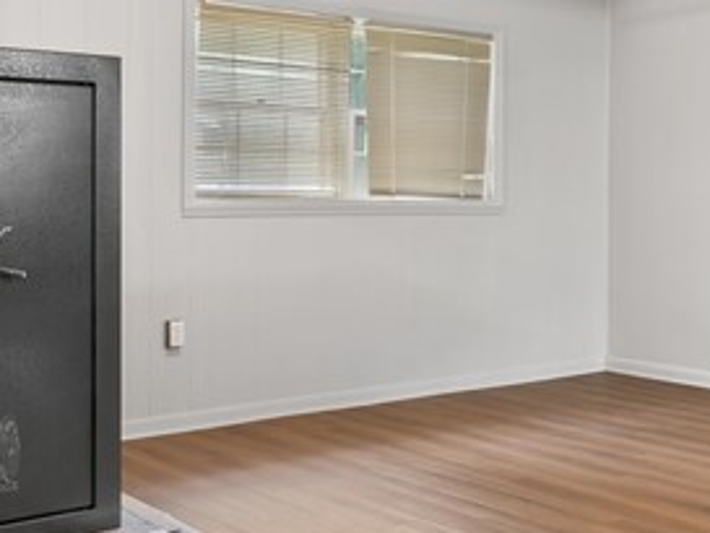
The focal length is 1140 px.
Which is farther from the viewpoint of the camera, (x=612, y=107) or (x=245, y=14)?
(x=612, y=107)

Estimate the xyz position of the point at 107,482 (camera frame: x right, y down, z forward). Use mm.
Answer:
(-834, 726, 3999)

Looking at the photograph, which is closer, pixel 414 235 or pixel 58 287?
pixel 58 287

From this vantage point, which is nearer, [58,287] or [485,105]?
[58,287]

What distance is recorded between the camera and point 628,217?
724 centimetres

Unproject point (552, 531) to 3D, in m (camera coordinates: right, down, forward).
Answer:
(0.68, 0.91, 4.00)

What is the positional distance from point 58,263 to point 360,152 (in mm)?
2641

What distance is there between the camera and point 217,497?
14.5 ft

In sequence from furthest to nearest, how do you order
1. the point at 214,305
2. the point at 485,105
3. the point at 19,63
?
1. the point at 485,105
2. the point at 214,305
3. the point at 19,63

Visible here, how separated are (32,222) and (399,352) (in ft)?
9.80

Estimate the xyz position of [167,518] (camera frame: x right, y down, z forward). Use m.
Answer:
(-0.65, 0.88, 4.14)

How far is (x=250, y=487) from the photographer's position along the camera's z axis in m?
4.57

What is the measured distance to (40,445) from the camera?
3861mm

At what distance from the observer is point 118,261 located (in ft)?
13.1

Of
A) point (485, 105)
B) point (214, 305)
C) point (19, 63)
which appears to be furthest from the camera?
point (485, 105)

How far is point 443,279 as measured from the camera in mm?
6588

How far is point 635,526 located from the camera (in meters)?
4.03

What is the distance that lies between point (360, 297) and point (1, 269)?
9.02 feet

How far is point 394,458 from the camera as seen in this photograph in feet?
16.5

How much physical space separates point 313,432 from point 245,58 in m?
1.89

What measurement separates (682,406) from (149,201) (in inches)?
119

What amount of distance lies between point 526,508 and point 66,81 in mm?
2242

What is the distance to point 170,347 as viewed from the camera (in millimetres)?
5501
